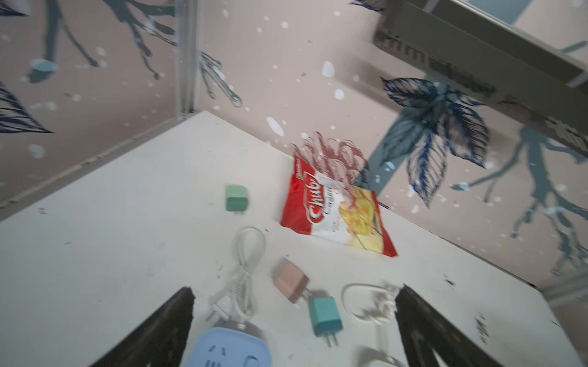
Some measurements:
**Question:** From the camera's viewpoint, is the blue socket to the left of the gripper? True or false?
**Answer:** true

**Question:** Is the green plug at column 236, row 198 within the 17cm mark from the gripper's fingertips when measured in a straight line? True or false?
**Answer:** false

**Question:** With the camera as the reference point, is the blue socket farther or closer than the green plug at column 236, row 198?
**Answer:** closer

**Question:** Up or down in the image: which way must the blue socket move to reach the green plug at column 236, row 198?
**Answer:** up

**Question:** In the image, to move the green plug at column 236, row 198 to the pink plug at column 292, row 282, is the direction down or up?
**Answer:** down

